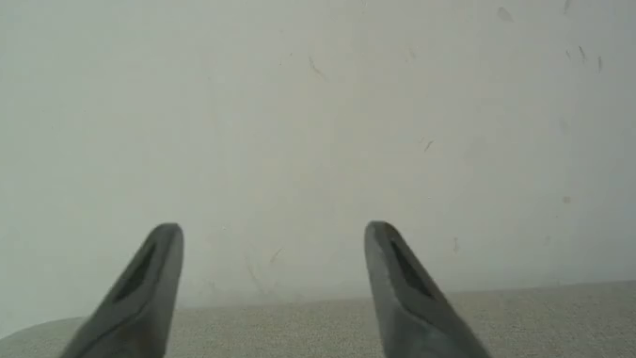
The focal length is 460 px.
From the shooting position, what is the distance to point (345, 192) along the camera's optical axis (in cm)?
56.7

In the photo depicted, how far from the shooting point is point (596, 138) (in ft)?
1.736

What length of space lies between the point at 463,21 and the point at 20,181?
0.577 m

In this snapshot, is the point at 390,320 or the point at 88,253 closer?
the point at 390,320

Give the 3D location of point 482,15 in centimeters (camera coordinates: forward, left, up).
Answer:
(48.9, -17.1, 17.1)

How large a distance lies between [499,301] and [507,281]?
7.37 inches

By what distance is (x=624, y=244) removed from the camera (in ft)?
1.877

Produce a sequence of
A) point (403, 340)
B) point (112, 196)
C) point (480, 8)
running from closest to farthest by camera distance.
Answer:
point (403, 340) → point (480, 8) → point (112, 196)

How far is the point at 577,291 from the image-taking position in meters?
0.425

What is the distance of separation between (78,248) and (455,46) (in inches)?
21.36

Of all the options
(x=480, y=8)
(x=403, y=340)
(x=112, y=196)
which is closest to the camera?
(x=403, y=340)

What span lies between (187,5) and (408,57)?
0.818 ft

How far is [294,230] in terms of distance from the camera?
0.589 metres

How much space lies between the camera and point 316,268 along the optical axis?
1.988ft

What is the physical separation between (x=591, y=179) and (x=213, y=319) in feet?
1.479

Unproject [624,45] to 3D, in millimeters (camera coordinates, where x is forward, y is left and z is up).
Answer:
(493, -321, 140)

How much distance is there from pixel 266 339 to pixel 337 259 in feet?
0.670

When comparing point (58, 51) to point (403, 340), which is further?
point (58, 51)

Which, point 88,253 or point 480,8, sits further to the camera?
point 88,253

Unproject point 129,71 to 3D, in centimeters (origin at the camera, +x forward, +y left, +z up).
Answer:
(52.4, 22.1, 12.6)

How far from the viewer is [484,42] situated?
498 millimetres

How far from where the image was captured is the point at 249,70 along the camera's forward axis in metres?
0.518

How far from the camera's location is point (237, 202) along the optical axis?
578 millimetres
